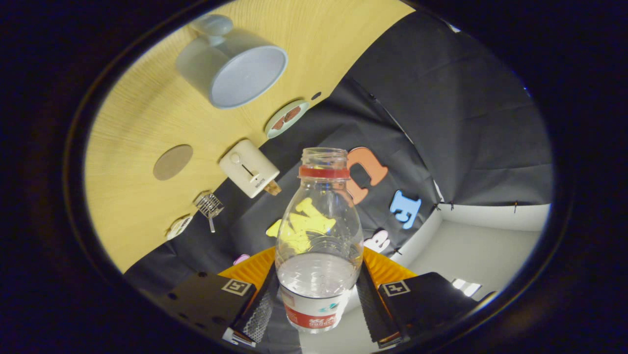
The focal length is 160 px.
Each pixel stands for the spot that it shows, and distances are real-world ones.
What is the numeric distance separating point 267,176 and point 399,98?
34.34 inches

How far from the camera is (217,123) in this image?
22.5 cm

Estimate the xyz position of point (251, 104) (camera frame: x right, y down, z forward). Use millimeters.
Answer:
(-132, -177, 261)

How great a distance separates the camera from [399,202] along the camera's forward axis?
3.436 ft

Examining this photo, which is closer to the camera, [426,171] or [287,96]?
[287,96]

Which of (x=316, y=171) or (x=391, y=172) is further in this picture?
(x=391, y=172)

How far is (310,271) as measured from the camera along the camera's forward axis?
85 millimetres

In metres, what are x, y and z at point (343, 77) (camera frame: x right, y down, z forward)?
(0.151, -0.733, 0.765)

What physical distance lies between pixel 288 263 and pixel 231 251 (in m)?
0.930

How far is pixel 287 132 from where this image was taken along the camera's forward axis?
74.6 cm

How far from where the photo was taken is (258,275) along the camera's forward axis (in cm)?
8.3

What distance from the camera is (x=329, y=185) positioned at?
9.5 centimetres

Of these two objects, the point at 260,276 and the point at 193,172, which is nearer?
the point at 260,276

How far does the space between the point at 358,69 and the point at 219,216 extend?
4.014 ft

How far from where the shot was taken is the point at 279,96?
0.324m

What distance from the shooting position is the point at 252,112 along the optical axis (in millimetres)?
300

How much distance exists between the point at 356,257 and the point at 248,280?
7.2 centimetres

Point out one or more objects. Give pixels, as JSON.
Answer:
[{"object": "wooden table", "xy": [142, 147]}, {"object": "clear uncapped plastic bottle", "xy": [319, 236]}, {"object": "round brown coaster", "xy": [172, 162]}, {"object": "pale grey cup", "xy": [230, 66]}]
